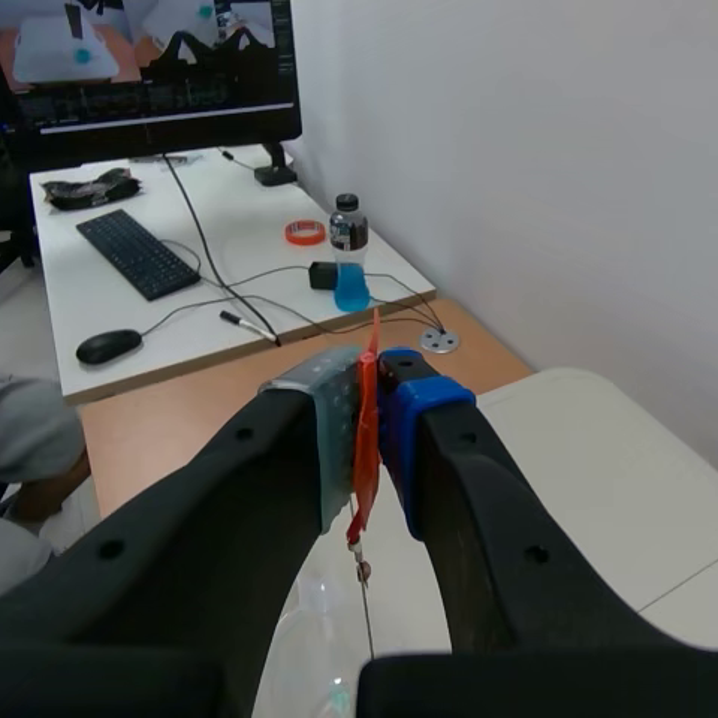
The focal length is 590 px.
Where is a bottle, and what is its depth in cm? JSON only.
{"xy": [347, 223], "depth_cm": 103.0}
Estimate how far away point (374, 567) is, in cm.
48.7
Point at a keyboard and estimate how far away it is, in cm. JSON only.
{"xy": [144, 261], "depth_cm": 123.9}
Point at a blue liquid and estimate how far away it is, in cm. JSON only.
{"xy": [350, 287], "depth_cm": 113.5}
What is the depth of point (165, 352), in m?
1.025
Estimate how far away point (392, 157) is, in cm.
123.2
